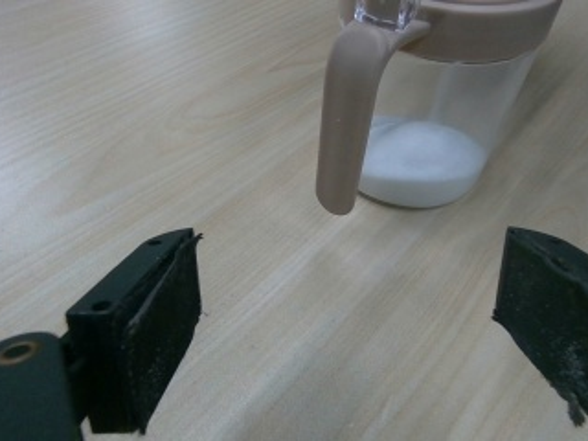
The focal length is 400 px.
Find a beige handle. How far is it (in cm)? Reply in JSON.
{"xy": [368, 43], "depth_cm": 11.6}
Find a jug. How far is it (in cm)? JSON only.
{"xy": [440, 52], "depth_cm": 12.9}
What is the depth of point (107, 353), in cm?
6.4
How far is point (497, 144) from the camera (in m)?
0.226
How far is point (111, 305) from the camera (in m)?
0.064
